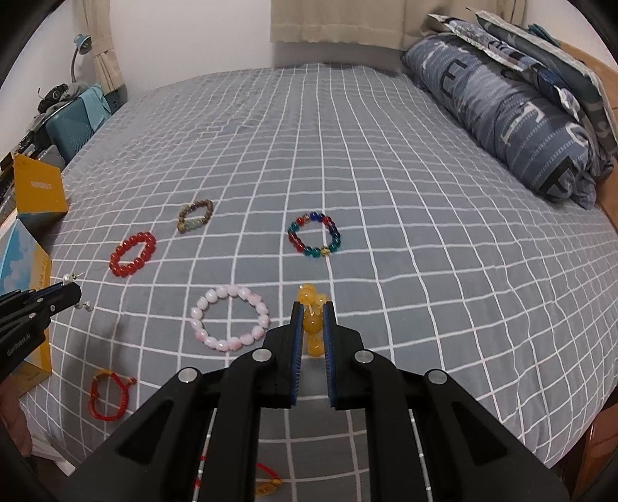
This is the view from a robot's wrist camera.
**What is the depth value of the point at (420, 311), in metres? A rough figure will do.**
Approximately 0.21 metres.

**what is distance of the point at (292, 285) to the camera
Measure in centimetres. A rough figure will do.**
It's 23 centimetres away.

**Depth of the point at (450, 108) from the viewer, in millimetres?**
Around 611 millimetres.

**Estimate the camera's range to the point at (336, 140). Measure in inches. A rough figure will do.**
18 inches from the camera.

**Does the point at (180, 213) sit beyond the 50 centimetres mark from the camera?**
no

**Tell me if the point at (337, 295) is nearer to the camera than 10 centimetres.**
no

